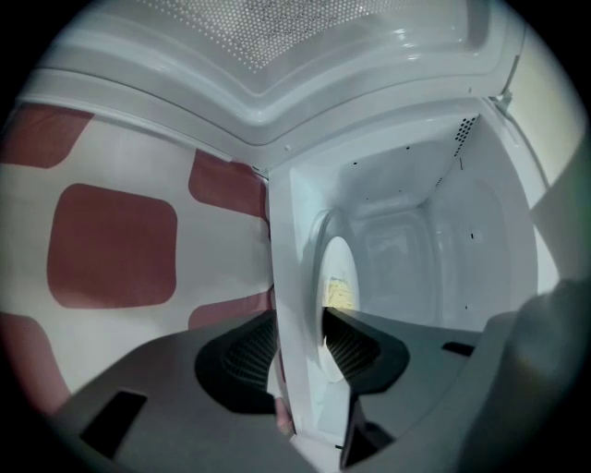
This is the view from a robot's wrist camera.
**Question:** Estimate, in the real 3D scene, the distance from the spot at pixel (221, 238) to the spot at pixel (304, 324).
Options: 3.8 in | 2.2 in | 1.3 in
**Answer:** 3.8 in

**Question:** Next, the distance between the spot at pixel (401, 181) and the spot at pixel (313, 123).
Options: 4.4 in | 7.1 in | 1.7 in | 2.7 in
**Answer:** 7.1 in

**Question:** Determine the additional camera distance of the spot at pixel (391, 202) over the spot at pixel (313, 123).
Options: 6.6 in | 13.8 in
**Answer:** 6.6 in

